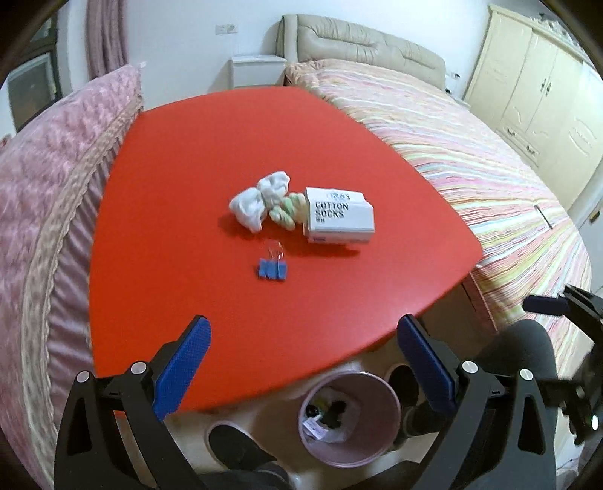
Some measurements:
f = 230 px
Seen from the camera, the surface at x=423, y=77 lies at a depth of 1419 mm.
The surface at x=433, y=111 appears at a camera distance of 996 mm.
The surface at x=236, y=202 is at a depth of 229 mm.
distance from the surface at x=236, y=202 to the surface at x=433, y=111 is roughly 1362 mm
